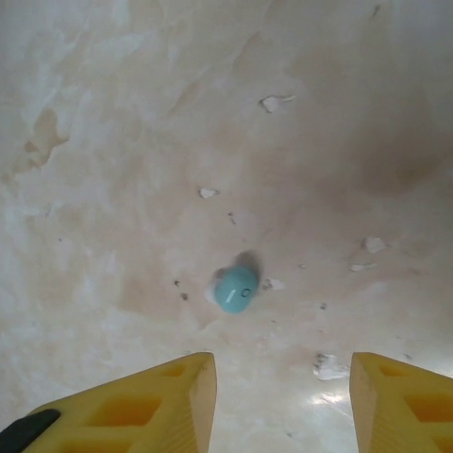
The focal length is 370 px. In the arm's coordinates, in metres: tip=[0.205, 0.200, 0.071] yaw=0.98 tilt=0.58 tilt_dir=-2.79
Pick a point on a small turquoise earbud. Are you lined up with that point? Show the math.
Small turquoise earbud: pixel (236, 290)
Spot straight below the gripper: (356, 300)
Offset right in the picture ≈ -0.053 m
Offset up in the picture ≈ 0.000 m
Picture right, in the arm's axes = (cos(yaw), sin(yaw)) = (cos(0.98), sin(0.98)) = (0.557, 0.830)
Picture up, in the arm's axes = (-sin(yaw), cos(yaw)) = (-0.830, 0.557)
Move = offset right × picture right + offset up × picture up = -0.053 × (0.557, 0.830) + 0.000 × (-0.830, 0.557) = (-0.030, -0.044) m
Goal = tip + move = (0.205, 0.200) + (-0.030, -0.044) = (0.175, 0.156) m
Length of the move = √((-0.030)² + (-0.044)²) = 0.053 m
Lined up (within 0.02 m)? 0.053 ≥ 0.02, so no
